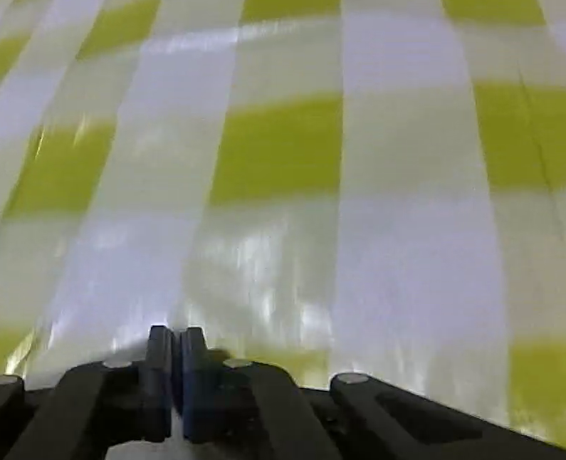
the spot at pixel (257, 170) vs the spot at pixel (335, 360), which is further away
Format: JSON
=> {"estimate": "spot at pixel (257, 170)"}
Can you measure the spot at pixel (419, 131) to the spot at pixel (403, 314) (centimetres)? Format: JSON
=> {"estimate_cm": 8}
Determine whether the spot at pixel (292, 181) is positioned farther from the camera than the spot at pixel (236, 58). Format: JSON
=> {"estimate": false}
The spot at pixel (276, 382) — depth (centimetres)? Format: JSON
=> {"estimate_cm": 10}
